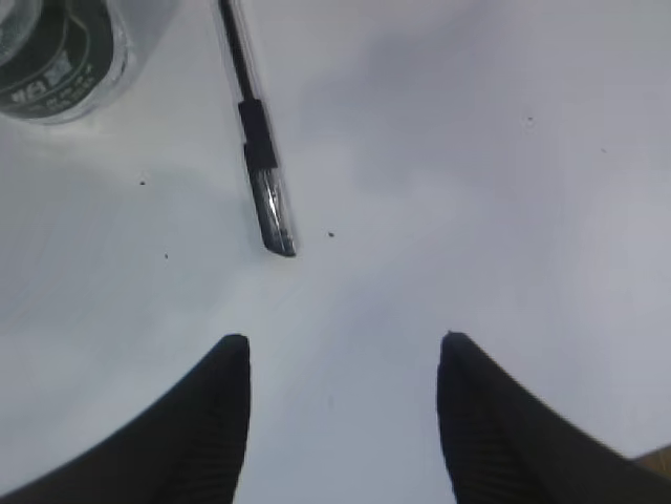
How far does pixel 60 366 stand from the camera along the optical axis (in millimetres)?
222

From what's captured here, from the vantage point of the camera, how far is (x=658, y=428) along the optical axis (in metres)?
0.249

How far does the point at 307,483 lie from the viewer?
0.235 m

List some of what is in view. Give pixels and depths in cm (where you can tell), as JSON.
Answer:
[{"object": "pen", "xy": [256, 138], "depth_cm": 21.9}, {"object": "water bottle", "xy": [58, 51]}]

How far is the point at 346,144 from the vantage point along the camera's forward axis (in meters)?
0.227

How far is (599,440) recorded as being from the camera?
0.812ft

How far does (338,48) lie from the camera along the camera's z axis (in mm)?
224

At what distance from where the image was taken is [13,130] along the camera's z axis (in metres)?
0.214

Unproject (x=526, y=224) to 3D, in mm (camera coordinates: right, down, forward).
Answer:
(88, -5, 237)

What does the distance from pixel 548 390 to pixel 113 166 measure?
0.719 feet

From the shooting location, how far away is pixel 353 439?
23.5cm

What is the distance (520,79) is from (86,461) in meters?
0.223

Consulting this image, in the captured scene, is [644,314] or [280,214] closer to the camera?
[280,214]

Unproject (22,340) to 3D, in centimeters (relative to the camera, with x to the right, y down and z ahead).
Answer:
(-13.2, 4.4, 22.0)

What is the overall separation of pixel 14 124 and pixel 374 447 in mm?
208

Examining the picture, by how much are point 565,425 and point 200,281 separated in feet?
0.565

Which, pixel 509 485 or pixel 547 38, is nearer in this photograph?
pixel 509 485
